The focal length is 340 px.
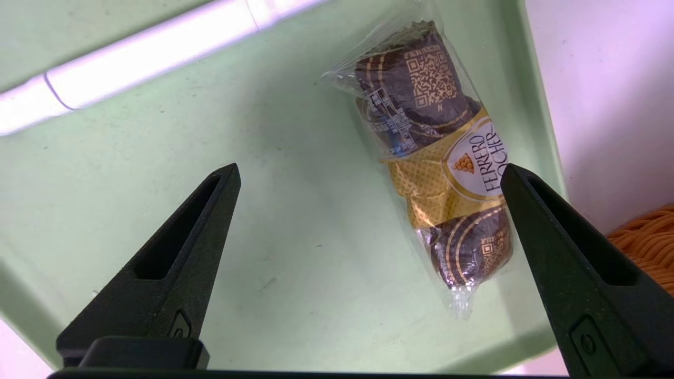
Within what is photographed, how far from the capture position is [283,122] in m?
0.153

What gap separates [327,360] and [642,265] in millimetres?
167

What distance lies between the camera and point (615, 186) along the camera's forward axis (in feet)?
0.601

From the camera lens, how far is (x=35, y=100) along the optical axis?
12.7 centimetres

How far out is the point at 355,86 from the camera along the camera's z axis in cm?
14.9

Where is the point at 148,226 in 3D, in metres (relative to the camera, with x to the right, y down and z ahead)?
(-0.092, 0.016, 0.162)

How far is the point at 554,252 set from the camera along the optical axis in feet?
0.279

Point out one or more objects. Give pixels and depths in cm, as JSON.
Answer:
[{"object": "chocolate packet", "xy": [437, 158], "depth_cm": 13.0}]

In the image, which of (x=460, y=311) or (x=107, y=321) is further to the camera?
(x=460, y=311)

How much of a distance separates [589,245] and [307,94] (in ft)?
0.380

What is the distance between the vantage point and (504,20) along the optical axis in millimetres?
147

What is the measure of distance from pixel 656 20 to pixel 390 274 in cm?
17.4

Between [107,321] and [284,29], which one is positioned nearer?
[107,321]

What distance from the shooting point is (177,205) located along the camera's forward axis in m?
0.160

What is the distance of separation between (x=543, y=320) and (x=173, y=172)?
222 mm

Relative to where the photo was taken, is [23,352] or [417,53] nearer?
[417,53]

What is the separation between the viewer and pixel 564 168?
0.176 m

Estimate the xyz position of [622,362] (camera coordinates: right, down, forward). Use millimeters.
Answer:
(53, 32, 63)
